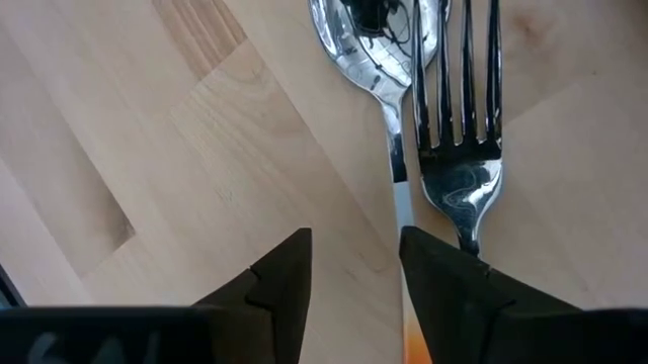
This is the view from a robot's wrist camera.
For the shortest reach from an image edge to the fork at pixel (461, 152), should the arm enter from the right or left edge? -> Right
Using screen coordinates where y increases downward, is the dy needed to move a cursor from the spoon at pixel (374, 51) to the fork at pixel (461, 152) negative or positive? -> Positive
